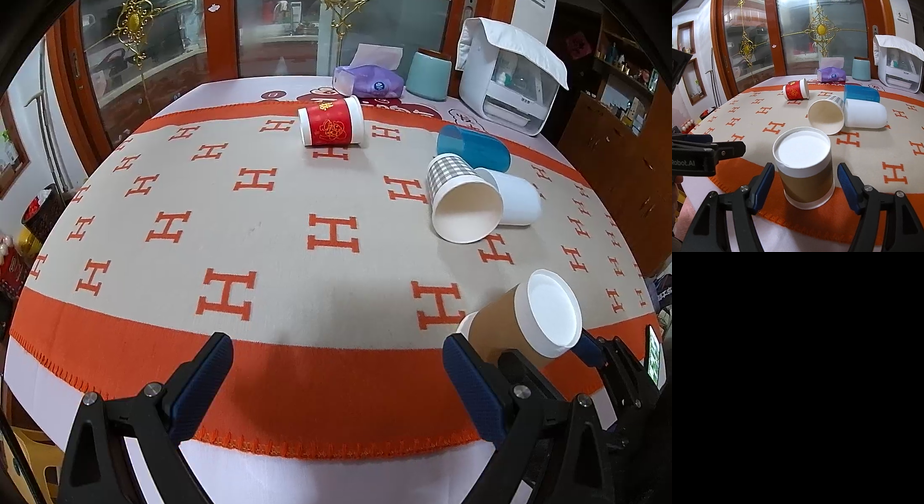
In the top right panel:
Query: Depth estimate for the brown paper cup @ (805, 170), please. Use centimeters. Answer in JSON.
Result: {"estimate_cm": 8.9}
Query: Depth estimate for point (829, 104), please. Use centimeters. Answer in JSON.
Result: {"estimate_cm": 20.7}
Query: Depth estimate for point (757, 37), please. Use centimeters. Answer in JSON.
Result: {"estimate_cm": 79.4}
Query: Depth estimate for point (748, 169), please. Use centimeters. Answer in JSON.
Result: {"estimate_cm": 18.9}
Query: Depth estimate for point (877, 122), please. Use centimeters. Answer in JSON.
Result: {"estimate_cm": 20.3}
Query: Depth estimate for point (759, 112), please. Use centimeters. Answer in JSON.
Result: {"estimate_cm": 37.2}
